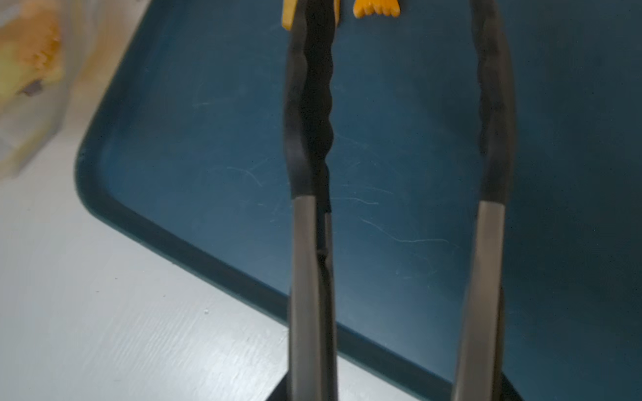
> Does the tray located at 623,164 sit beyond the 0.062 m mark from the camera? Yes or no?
Yes.
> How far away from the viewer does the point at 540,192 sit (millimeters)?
I'd say 157 mm.
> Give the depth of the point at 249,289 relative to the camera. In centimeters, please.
Roughly 20.2 cm from the viewpoint.
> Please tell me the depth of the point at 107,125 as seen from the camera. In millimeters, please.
That's 248 mm.
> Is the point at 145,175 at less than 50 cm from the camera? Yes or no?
Yes.
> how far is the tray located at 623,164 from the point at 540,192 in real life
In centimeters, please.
Roughly 4.5 cm in a straight line.
